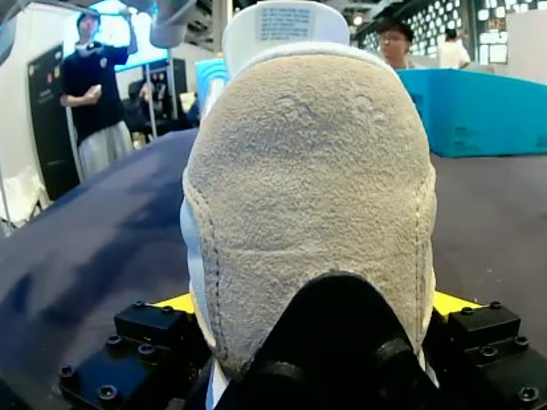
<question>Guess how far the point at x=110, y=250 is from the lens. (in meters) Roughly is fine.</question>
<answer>0.22m</answer>
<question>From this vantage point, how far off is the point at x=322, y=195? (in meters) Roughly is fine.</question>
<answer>0.06m</answer>
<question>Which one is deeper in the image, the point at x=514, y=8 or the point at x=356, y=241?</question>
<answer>The point at x=514, y=8</answer>
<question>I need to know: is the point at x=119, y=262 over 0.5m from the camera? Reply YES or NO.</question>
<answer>NO</answer>
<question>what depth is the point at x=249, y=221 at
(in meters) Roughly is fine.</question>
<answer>0.07m</answer>
